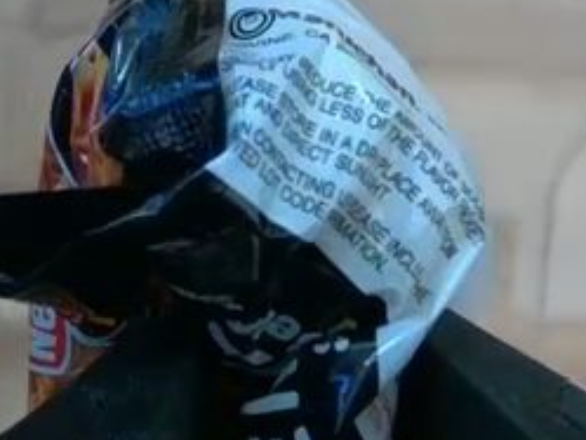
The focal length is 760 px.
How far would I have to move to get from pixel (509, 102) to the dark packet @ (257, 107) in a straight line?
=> 0.249 m
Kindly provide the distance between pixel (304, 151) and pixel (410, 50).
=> 0.227 m
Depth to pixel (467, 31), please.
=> 0.306 m
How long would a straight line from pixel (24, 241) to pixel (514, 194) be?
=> 0.258 m
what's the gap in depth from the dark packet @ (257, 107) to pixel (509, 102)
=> 0.229 m
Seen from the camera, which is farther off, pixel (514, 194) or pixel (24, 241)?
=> Pixel (514, 194)
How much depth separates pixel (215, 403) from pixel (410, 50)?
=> 0.209 m
